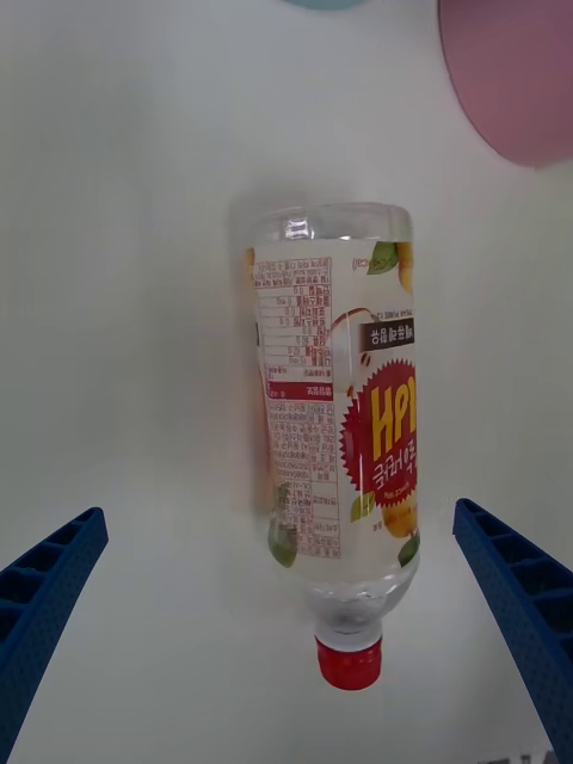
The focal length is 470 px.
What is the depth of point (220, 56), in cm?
19.9
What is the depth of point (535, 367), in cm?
31.0
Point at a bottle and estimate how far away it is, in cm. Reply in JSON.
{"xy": [339, 442], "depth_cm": 17.4}
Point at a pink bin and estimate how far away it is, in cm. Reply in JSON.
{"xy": [515, 71], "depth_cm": 22.4}
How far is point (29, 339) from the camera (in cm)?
17.8
